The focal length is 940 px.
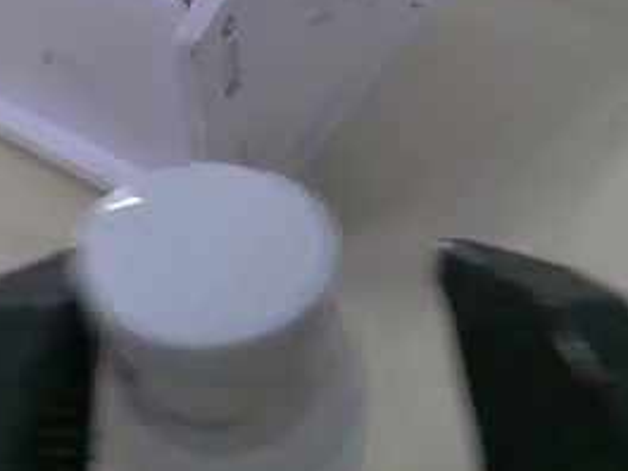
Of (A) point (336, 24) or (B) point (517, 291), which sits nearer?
(B) point (517, 291)

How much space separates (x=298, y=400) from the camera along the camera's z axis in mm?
90

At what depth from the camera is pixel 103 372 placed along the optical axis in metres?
0.084

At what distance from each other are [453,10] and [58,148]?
0.109 m

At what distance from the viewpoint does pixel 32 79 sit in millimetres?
198

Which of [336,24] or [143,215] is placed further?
[336,24]

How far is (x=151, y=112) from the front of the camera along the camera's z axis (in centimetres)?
18.1

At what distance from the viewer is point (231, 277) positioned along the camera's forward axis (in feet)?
0.258

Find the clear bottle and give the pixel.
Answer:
(227, 434)

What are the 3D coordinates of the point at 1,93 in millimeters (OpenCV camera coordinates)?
(-73, -33, 212)

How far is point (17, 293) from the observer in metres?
0.080

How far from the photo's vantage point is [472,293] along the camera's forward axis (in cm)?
9.1

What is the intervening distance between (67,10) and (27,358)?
0.379ft

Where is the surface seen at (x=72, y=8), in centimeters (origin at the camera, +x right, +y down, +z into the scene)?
(-4.5, -4.3, 17.0)

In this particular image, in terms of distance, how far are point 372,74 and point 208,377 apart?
0.159m

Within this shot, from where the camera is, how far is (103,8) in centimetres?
16.5

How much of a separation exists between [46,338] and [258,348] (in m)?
0.017
